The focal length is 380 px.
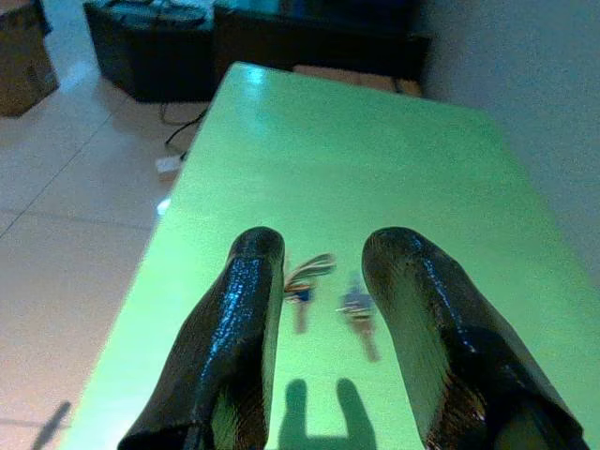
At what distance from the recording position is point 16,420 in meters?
0.72

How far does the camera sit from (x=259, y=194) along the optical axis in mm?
408

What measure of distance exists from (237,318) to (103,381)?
24.6 centimetres

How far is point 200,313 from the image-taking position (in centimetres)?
6.5

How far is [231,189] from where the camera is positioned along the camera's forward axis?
1.330 ft

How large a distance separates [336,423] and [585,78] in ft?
1.47

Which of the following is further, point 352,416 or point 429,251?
point 352,416

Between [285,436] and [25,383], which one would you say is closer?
[285,436]

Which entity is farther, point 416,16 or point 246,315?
point 416,16

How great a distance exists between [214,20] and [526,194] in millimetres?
792

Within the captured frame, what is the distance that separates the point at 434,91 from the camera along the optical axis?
2.727ft

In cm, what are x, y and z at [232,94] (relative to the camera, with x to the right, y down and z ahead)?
(-10.2, -18.8, 55.9)

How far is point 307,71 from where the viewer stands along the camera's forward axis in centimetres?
91.9

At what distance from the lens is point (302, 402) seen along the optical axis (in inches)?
10.61

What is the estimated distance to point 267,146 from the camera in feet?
1.56

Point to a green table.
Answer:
(357,141)

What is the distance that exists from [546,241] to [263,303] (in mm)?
471

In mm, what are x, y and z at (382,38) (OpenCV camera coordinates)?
(201, -450, 932)
